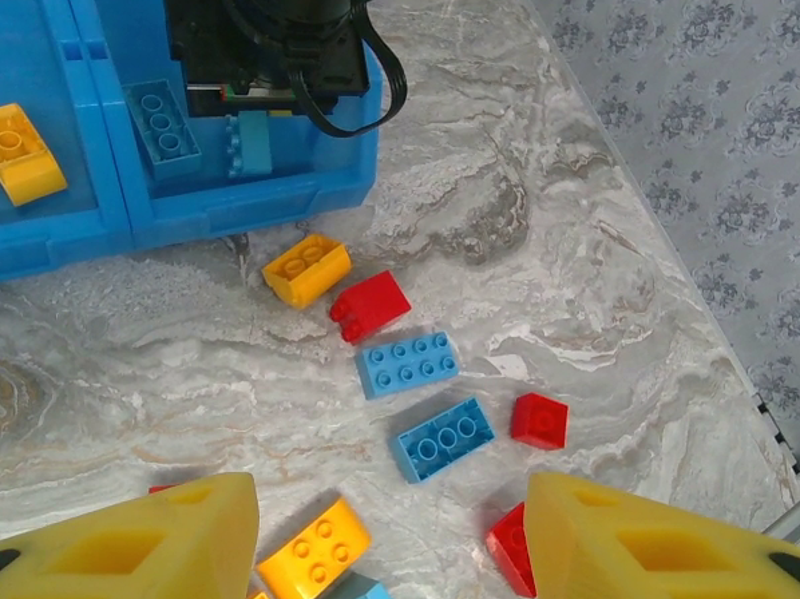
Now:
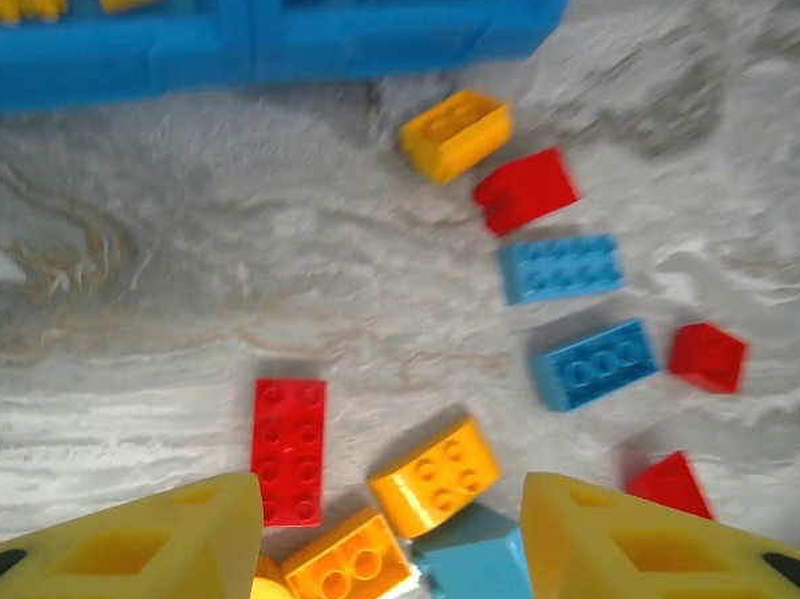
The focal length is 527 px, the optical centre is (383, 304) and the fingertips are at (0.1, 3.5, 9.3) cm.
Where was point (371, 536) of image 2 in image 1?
out of view
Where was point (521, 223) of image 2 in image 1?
[369, 332]
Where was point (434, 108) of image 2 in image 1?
[289, 250]
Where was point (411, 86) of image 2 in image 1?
[272, 233]
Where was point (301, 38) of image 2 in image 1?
[169, 217]
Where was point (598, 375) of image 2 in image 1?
[444, 447]
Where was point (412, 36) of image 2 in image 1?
[259, 204]
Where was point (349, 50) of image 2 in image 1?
[211, 219]
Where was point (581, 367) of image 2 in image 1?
[426, 443]
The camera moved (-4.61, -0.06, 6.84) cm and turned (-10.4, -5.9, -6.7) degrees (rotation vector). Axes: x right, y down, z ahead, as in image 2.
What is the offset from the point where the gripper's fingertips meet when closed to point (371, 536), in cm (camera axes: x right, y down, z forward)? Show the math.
Match in image 1: out of view, so can't triangulate
Estimated depth: about 23.2 cm
Right of the camera = (x - centre x) * depth / focal length = (371 - 383) * 23.2 / 527 = -0.5 cm
Down from the camera = (y - centre y) * depth / focal length = (536 - 304) * 23.2 / 527 = 10.2 cm
From the fingertips = (right, down, depth) - fingertips = (-0.5, 10.2, 23.2) - (0.1, 3.5, 9.3) = (-0.6, 6.7, 13.9) cm
Would closing now pinch that exact spot? no
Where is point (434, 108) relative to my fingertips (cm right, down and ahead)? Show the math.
Match in image 1: (289, 250)
Lens distortion: small
Corrected for the turn = (289, 250) rotated by (10.4, 5.9, 6.7) degrees = (355, 144)
Shift in x = 355 - 434 = -79 px
Pixels from centre = 355 - 383 = -28 px
Depth = (focal length * move right - pixels from centre * move ahead) / shift = (527 * (-4.61) - (-28) * 6.84) / (-79) = (-2429.47 - (-191.52)) / (-79) = -2237.95 / (-79) = 28.3 cm
Right of the camera = (x - centre x) * depth / focal length = (434 - 383) * 28.3 / 527 = 2.7 cm
Down from the camera = (y - centre y) * depth / focal length = (108 - 304) * 28.3 / 527 = -10.5 cm
From the fingertips = (right, down, depth) - fingertips = (2.7, -10.5, 28.3) - (0.1, 3.5, 9.3) = (2.6, -14.0, 19.0) cm
Would closing now pinch that exact spot? no
